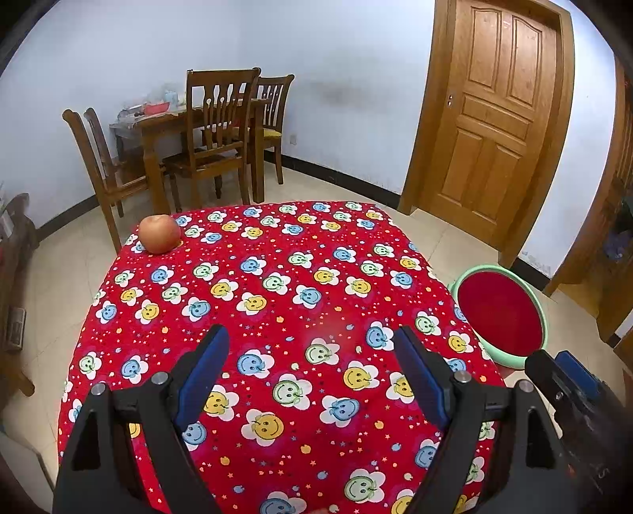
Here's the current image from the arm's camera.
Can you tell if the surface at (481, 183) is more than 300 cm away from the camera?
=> no
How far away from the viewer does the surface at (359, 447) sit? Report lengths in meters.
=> approx. 0.170 m
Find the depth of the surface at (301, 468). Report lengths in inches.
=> approx. 6.0 in
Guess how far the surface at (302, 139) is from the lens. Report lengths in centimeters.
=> approx. 204.2 cm
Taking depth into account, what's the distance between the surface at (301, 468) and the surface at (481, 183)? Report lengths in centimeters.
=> approx. 191.2 cm
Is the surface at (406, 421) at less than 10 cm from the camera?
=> no
